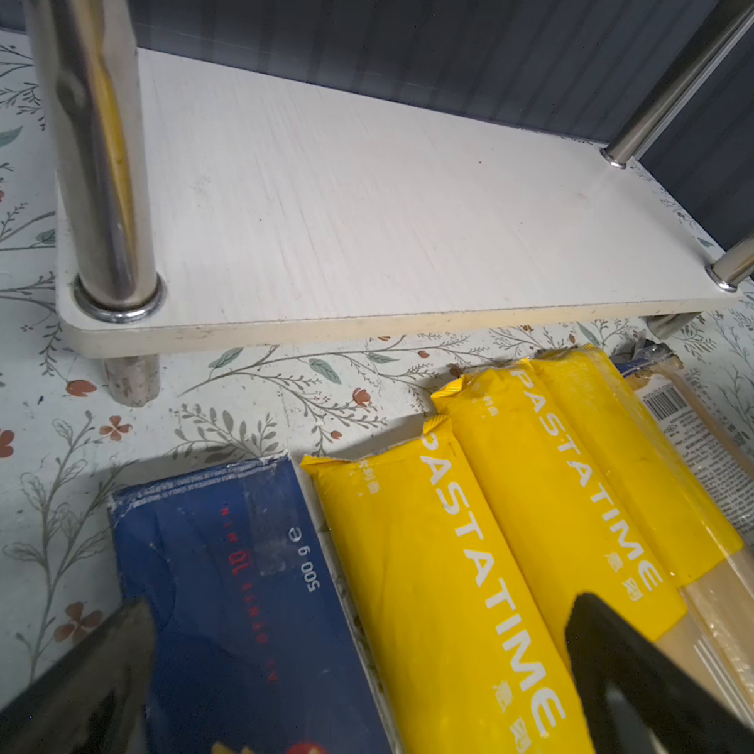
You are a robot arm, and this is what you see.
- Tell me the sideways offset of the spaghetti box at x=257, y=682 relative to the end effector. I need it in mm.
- 32 mm to the left.
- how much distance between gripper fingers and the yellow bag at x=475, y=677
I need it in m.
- 0.107 m.
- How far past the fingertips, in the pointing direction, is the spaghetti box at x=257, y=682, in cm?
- 1.9 cm.
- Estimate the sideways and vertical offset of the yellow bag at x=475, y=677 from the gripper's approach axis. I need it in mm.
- 47 mm to the right, 88 mm down.
